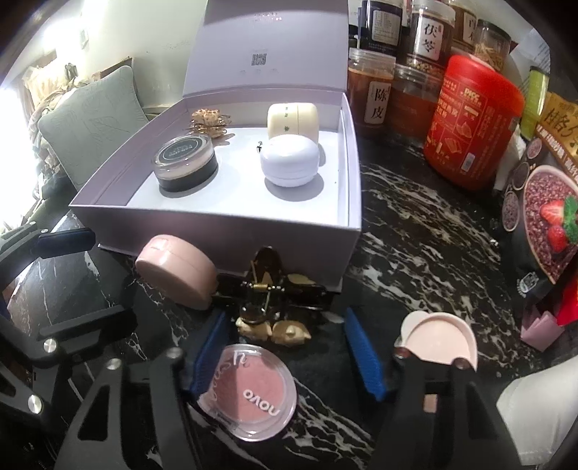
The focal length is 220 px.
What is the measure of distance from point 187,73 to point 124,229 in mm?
259

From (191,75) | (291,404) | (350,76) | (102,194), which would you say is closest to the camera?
(291,404)

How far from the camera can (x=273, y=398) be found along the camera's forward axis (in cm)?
9.4

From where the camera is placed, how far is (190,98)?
236 millimetres

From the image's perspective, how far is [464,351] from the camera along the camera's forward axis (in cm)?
8.9

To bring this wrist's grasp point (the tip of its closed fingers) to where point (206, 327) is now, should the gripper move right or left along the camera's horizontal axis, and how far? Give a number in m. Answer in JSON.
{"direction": "left", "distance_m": 0.038}

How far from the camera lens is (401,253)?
15.2cm

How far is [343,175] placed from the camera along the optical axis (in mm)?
159

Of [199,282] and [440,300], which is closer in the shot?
[199,282]

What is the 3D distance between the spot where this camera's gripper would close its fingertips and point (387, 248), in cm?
8.7

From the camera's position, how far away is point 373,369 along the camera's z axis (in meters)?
0.07

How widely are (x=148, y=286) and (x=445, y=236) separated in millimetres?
247

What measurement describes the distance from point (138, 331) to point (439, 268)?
0.23 meters

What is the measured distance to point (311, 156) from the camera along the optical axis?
0.16 metres

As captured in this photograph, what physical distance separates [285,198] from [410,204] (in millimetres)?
117

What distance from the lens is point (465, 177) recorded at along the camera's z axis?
0.596ft

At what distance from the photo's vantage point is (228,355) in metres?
0.11

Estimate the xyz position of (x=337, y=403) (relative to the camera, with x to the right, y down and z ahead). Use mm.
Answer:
(28, 84, 99)

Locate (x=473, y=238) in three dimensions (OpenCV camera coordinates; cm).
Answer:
(17.9, -1.1, 15.8)

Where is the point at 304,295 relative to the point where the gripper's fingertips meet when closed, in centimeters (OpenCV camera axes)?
(0.7, -1.5, -2.5)

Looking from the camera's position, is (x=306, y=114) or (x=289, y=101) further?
(x=289, y=101)

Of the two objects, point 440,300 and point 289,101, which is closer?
point 440,300

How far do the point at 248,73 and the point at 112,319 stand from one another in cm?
29.4

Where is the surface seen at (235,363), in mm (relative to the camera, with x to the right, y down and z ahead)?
(-27, 60, 104)

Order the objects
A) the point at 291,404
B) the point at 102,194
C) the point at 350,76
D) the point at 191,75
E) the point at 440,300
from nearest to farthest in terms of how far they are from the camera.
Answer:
the point at 291,404 → the point at 440,300 → the point at 102,194 → the point at 350,76 → the point at 191,75

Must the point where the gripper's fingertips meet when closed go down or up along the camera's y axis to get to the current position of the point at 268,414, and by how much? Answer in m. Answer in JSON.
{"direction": "down", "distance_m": 0.046}

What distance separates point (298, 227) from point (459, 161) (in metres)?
0.22
